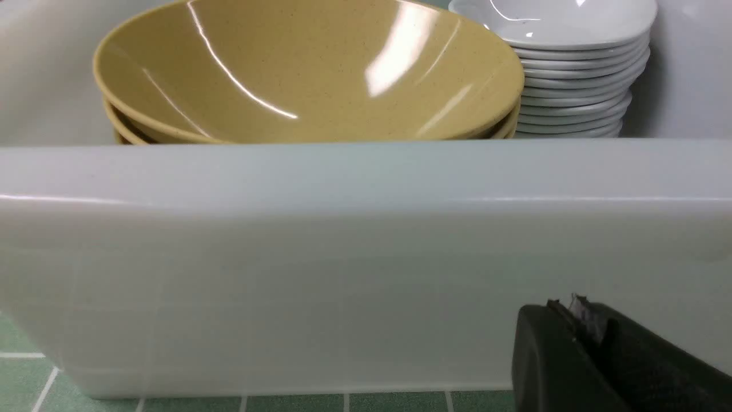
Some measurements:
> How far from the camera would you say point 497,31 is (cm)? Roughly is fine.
34 centimetres
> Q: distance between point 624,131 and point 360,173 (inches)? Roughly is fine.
12 inches
